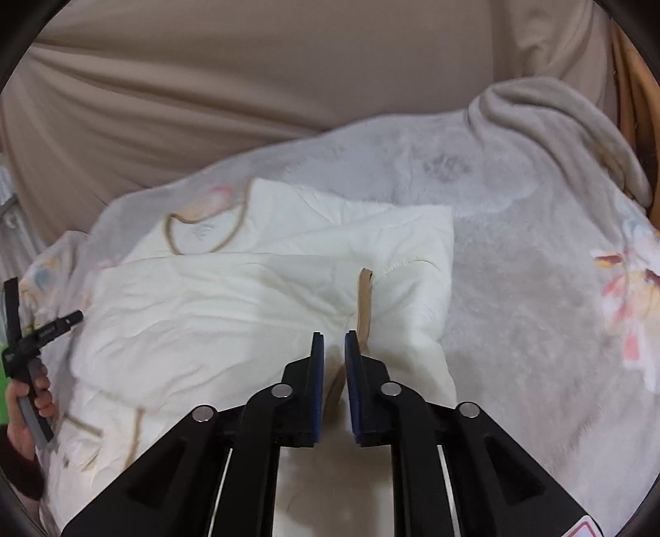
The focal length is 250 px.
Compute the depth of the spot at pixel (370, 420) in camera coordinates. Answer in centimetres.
6.8 cm

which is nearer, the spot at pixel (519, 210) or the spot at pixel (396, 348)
the spot at pixel (396, 348)

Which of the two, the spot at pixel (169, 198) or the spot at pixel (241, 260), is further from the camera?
the spot at pixel (169, 198)

